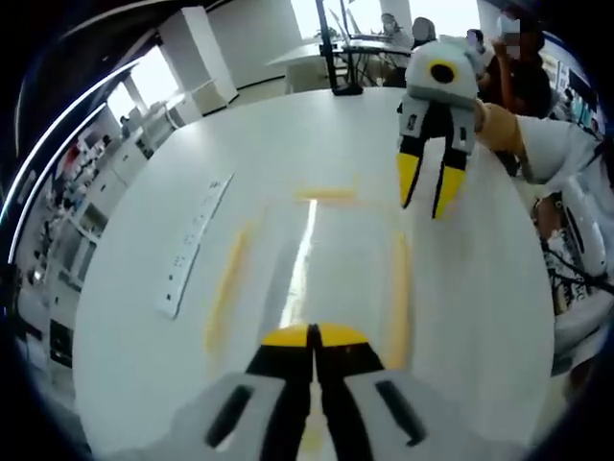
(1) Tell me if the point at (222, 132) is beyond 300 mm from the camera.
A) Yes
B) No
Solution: A)
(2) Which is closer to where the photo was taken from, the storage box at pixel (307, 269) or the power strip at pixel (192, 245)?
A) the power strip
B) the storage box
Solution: B)
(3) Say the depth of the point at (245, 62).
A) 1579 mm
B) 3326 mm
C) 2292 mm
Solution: B)
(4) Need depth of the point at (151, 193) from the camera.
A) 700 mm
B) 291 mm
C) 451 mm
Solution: C)
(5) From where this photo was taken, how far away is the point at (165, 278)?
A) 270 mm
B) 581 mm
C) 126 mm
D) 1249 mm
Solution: A)
